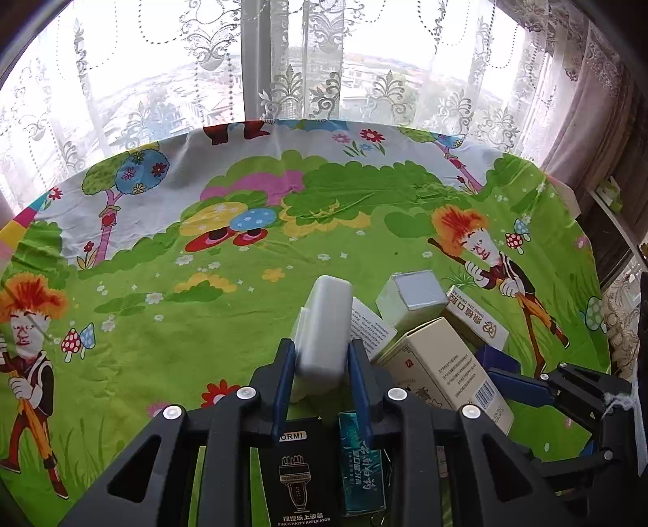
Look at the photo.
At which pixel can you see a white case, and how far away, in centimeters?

(324, 328), 12.0 cm

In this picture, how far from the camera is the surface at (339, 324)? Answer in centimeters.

12.3 cm

